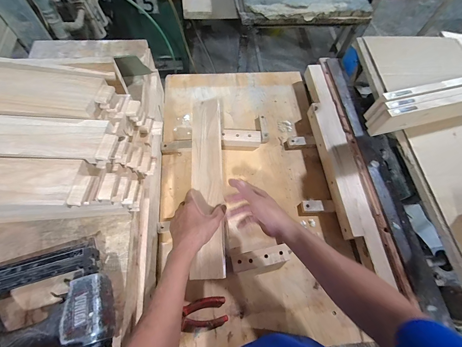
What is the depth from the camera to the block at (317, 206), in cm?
62.9
